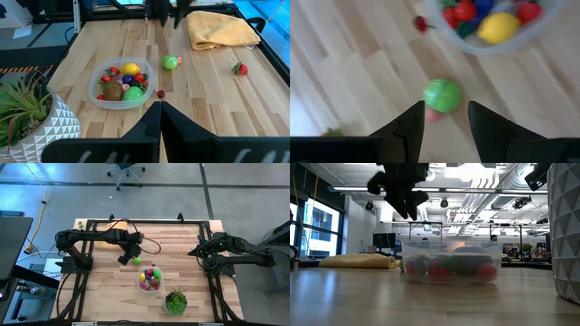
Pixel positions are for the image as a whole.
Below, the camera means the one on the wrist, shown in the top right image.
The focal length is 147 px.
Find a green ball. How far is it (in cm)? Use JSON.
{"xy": [441, 95], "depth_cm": 20.6}
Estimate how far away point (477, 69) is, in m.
0.239
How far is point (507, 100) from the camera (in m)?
0.236
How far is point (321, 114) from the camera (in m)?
0.266
